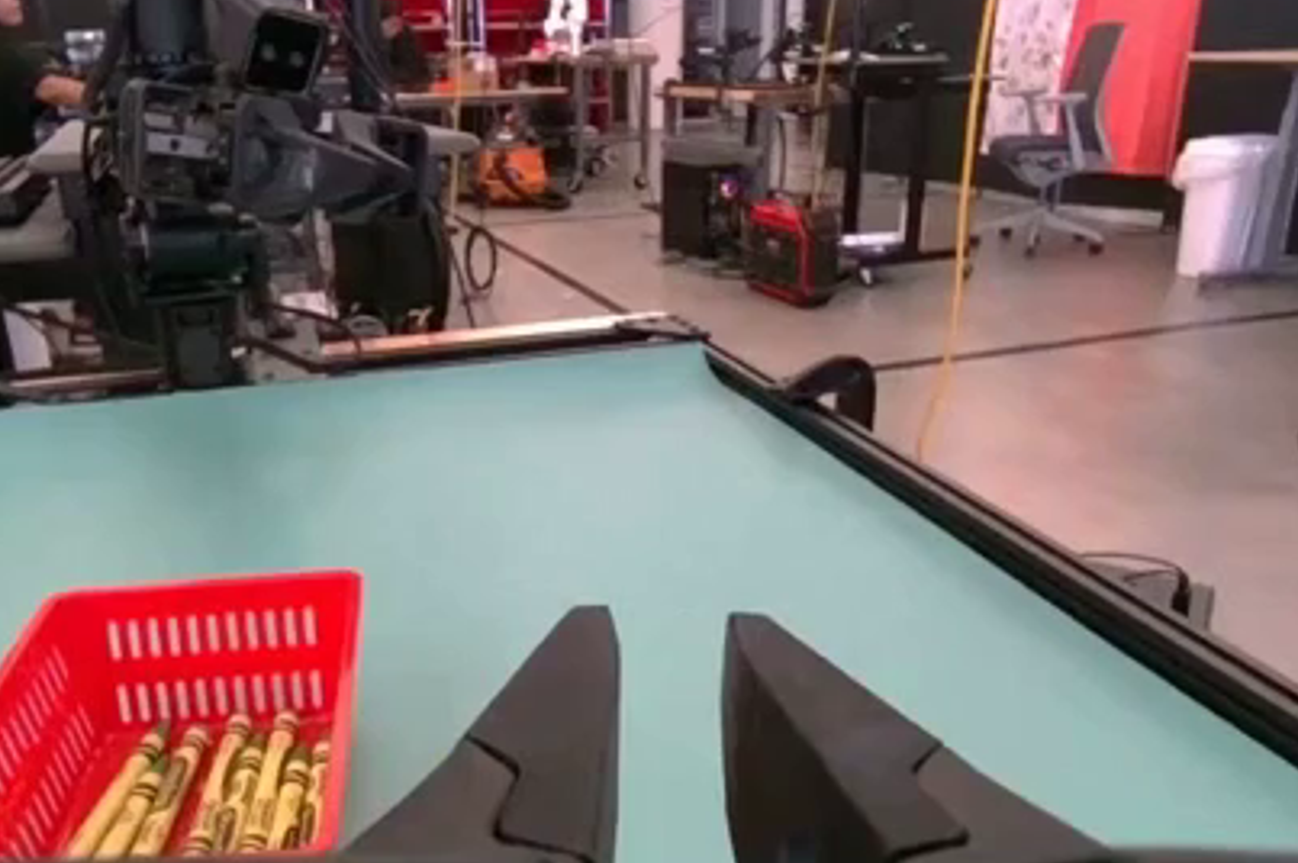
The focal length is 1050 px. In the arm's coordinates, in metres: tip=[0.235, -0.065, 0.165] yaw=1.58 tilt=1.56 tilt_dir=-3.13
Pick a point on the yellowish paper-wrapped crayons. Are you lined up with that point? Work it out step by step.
Yellowish paper-wrapped crayons: at (214, 784)
Spot straight below the gripper: below the image
Offset right in the image ≈ -0.136 m
Offset up in the image ≈ 0.194 m
Image right, in the arm's axes = (cos(yaw), sin(yaw)) = (cos(1.58), sin(1.58)) = (-0.009, 1.000)
Image up, in the arm's axes = (-sin(yaw), cos(yaw)) = (-1.000, -0.009)
Move = offset right × image right + offset up × image up = -0.136 × (-0.009, 1.000) + 0.194 × (-1.000, -0.009) = (-0.193, -0.138) m
New position = tip + move = (0.235, -0.065) + (-0.193, -0.138) = (0.042, -0.203) m
Length of the move = √((-0.193)² + (-0.138)²) = 0.237 m
Lined up (within 0.02 m)? 0.237 ≥ 0.02, so no
